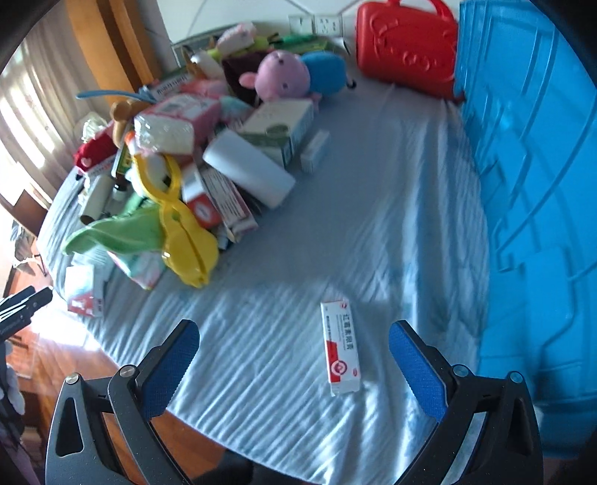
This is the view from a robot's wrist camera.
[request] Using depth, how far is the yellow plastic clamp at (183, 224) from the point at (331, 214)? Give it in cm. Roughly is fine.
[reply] Roughly 16 centimetres.
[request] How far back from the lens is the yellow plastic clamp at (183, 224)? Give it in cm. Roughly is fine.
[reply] Roughly 21 centimetres.
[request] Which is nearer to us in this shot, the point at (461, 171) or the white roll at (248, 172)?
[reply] Pretty sure it's the white roll at (248, 172).
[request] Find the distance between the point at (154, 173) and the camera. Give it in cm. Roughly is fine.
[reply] Looks like 23 centimetres.
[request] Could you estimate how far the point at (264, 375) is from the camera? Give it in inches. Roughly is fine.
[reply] Estimated at 7 inches.
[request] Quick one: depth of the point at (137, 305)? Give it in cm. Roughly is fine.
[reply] It's 23 centimetres away.
